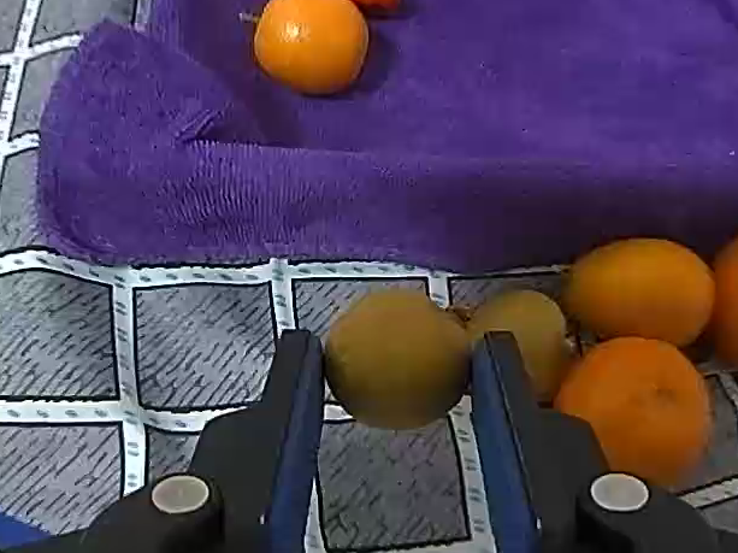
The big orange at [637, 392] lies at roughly 16.2cm from the camera.
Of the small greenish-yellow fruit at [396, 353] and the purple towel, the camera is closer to the small greenish-yellow fruit.
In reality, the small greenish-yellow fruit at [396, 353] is 2.4cm wide.
